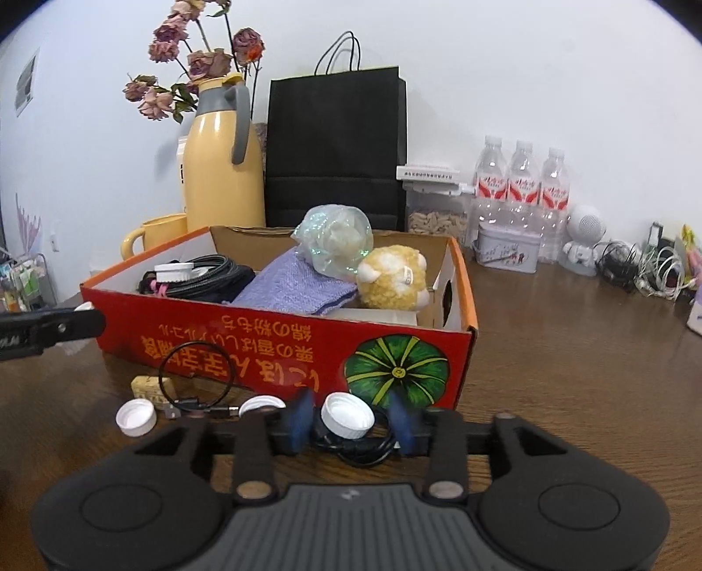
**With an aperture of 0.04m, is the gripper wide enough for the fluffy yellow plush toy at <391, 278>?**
no

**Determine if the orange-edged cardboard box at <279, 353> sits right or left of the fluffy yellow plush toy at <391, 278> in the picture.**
left

